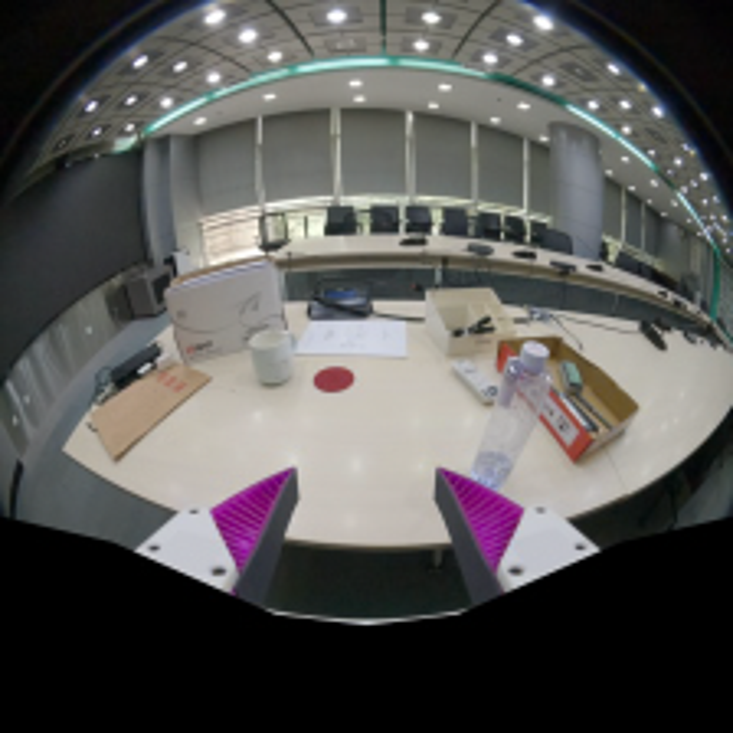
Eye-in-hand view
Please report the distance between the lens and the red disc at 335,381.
The camera sees the red disc at 335,381 at a depth of 62.8cm.

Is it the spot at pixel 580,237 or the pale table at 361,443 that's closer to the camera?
The spot at pixel 580,237 and the pale table at 361,443 differ in depth, and the closer of them is the pale table at 361,443.

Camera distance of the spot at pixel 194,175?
The spot at pixel 194,175 appears at a camera distance of 359.3cm.

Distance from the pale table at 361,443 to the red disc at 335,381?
Between the red disc at 335,381 and the pale table at 361,443, the distance is 19.0cm.

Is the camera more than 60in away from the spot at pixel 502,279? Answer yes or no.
yes

